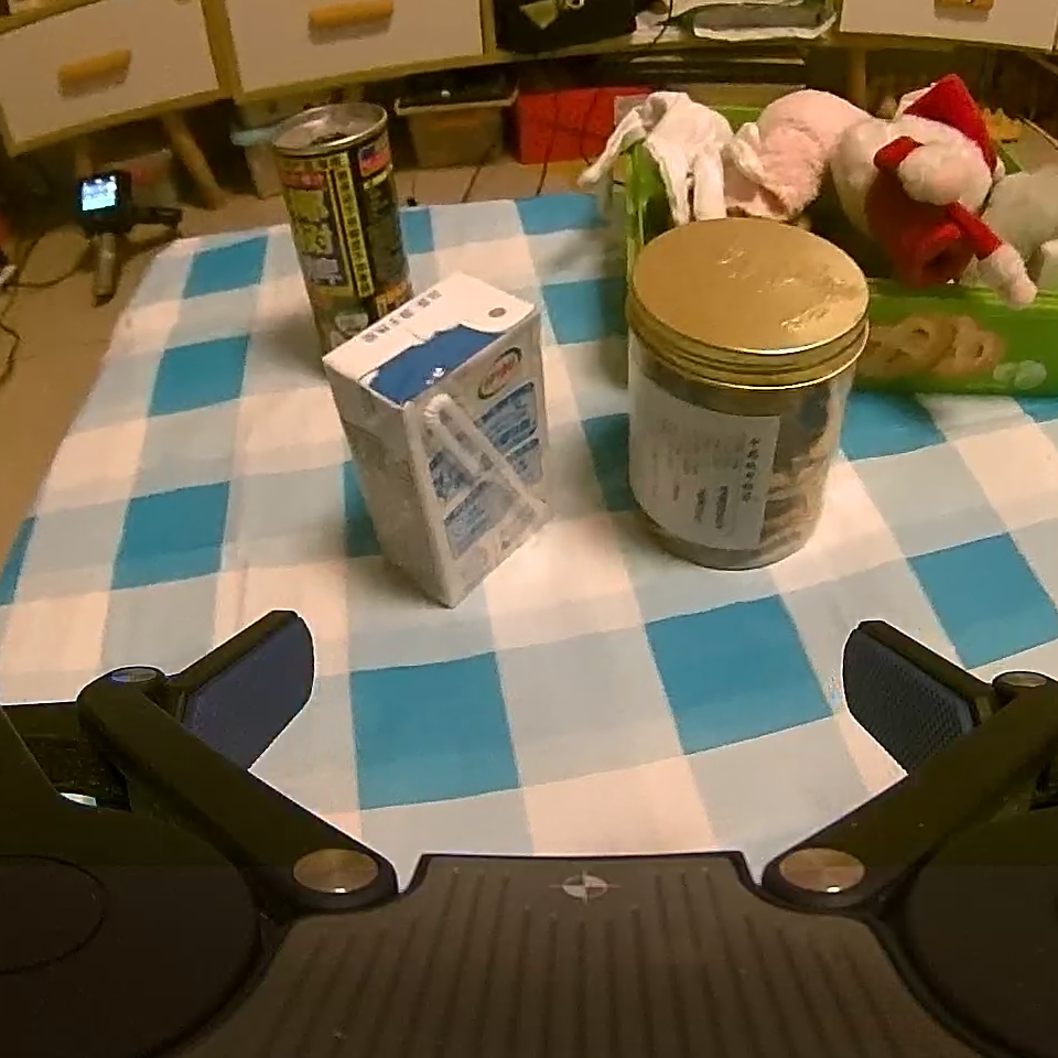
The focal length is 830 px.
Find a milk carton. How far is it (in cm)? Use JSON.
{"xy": [441, 387], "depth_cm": 24.6}
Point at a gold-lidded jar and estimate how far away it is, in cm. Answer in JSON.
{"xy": [747, 317], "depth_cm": 25.5}
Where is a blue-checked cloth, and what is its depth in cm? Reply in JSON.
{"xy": [618, 695], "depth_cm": 27.8}
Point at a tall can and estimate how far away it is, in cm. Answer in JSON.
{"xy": [337, 173], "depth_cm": 32.4}
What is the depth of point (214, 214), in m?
1.173
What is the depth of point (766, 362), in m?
0.246
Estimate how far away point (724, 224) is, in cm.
29.2
